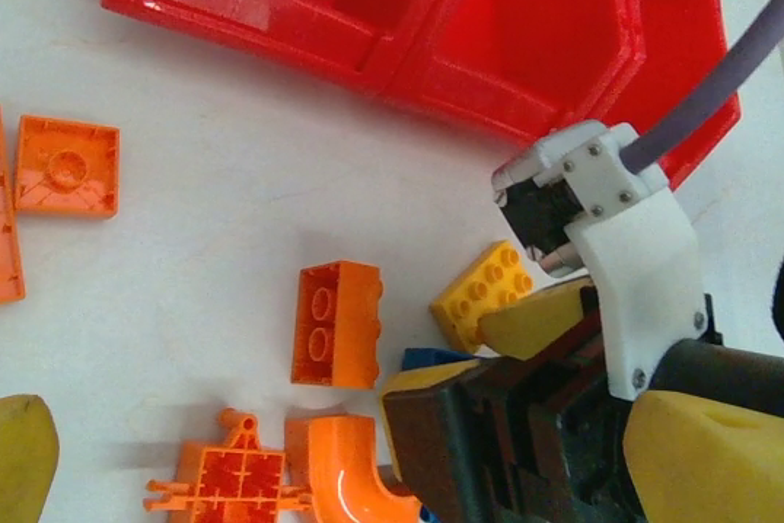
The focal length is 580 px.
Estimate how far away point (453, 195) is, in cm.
30.8
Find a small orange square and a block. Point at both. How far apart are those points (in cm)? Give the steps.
Small orange square: pixel (69, 159), depth: about 19.7 cm
Block: pixel (337, 331), depth: about 21.5 cm
Difference in the image plane: about 11.2 cm
Depth difference = 21.5 - 19.7 = 1.8 cm
Distance = sqrt(difference in the image plane^2 + depth difference^2) = sqrt(11.2^2 + 1.8^2) = 11.3 cm
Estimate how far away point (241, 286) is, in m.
0.231
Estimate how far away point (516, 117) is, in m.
0.290
